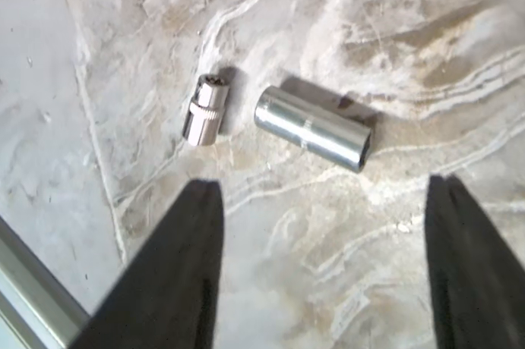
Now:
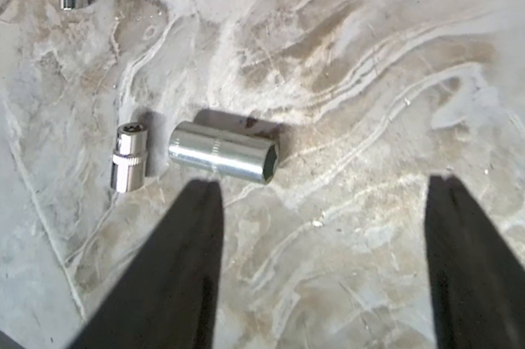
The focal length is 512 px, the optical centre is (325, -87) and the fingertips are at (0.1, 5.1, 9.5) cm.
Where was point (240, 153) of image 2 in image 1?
[334, 134]
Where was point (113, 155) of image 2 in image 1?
[190, 104]
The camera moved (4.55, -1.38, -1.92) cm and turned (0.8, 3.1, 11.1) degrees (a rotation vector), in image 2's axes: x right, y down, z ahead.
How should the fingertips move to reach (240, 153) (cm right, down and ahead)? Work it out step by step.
Same point in image 1: (334, 134)
Lens distortion: small
Corrected for the turn = (334, 134) rotated by (-0.8, -3.1, -11.1) degrees = (350, 139)
Parallax in x = 350 - 240 = 110 px
Pixels from centre = 350 - 325 = 25 px
Depth = (focal length * move right - pixels from centre * move ahead) / parallax = (512 * 4.55 - 25 * (-1.92)) / 110 = (2329.6 - (-48)) / 110 = 2377.6 / 110 = 21.6 cm
Right of the camera ~ -3.6 cm
Down from the camera ~ 9.4 cm
Offset = (right, down, depth) - fingertips = (-3.6, 9.4, 21.6) - (0.1, 5.1, 9.5) = (-3.7, 4.3, 12.1) cm
Between the fingers? no
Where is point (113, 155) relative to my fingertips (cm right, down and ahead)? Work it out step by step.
Same point in image 1: (190, 104)
Lens distortion: small
Corrected for the turn = (190, 104) rotated by (-0.8, -3.1, -11.1) degrees = (200, 141)
Parallax in x = 200 - 113 = 87 px
Pixels from centre = 200 - 325 = -125 px
Depth = (focal length * move right - pixels from centre * move ahead) / parallax = (512 * 4.55 - (-125) * (-1.92)) / 87 = (2329.6 - 240) / 87 = 2089.6 / 87 = 24.0 cm
Right of the camera ~ -10.0 cm
Down from the camera ~ 10.6 cm
Offset = (right, down, depth) - fingertips = (-10.0, 10.6, 24.0) - (0.1, 5.1, 9.5) = (-10.1, 5.5, 14.5) cm
Between the fingers? no
